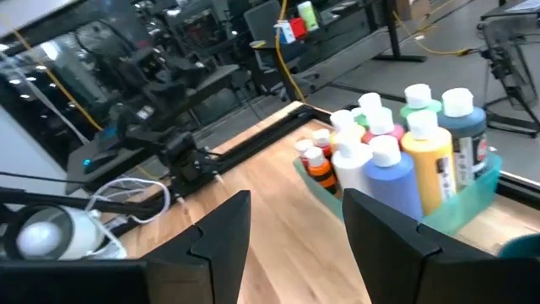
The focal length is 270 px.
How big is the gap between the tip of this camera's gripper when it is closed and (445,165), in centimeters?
25.5

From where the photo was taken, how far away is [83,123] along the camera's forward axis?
10.732 feet

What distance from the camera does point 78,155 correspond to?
125.6 cm

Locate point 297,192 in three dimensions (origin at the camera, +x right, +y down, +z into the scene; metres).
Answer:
(0.042, 0.079, 0.539)

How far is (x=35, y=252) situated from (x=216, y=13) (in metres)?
3.572

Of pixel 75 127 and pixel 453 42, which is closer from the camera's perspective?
pixel 453 42

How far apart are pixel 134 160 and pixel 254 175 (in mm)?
599

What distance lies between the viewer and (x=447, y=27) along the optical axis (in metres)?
3.224

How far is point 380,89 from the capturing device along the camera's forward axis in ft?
8.698

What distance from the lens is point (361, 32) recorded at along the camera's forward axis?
13.133 feet

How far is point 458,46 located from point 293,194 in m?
3.027

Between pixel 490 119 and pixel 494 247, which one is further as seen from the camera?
pixel 490 119

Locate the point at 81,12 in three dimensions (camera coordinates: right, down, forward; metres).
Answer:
(-2.129, -1.524, 2.957)

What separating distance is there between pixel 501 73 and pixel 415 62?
4.571 ft

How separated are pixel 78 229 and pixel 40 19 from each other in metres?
3.530

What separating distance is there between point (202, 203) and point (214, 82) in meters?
0.640

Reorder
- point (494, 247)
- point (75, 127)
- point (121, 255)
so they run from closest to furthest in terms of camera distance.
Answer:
point (494, 247) < point (121, 255) < point (75, 127)

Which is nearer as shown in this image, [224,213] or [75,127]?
[224,213]

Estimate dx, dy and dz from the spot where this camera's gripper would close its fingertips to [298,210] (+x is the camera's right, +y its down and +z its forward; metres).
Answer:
(0.030, 0.088, 0.386)

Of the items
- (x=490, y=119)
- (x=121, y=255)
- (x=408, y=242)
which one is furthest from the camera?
(x=490, y=119)

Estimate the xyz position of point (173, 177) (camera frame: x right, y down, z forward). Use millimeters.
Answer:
(-273, 69, 726)

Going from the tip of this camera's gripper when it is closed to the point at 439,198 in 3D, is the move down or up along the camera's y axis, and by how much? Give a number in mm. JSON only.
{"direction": "down", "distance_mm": 35}

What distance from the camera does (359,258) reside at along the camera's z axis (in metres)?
0.091

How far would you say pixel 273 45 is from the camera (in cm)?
242.1

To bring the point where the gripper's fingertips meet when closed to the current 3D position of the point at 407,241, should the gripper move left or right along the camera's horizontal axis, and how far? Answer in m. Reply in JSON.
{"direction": "right", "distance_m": 0.021}

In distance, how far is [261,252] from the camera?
1.466ft

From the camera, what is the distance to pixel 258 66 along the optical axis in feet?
11.750
